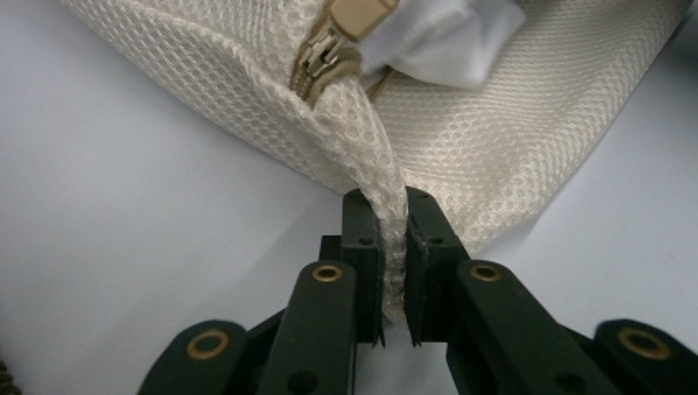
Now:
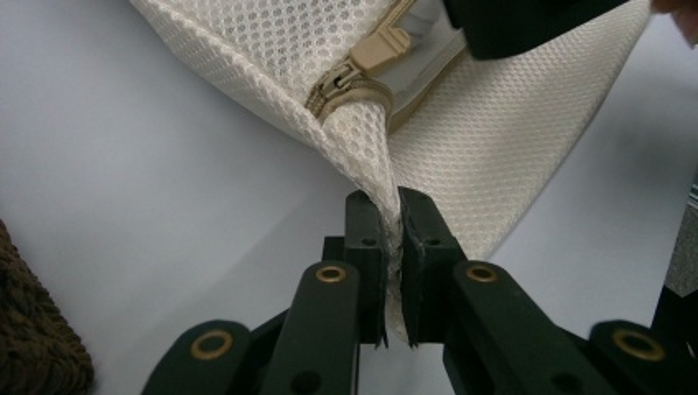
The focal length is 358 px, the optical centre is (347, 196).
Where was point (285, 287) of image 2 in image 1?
hidden
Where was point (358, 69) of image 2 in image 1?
moved
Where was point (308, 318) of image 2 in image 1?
on the gripper
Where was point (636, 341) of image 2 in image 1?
on the gripper
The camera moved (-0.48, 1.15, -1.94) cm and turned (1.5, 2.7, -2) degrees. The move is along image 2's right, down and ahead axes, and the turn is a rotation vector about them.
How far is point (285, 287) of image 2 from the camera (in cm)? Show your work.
Match in image 1: hidden, so can't triangulate
Depth ≈ 11.3 cm
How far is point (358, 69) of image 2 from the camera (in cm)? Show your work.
Match in image 1: it moved, so can't triangulate
Depth ≈ 9.7 cm
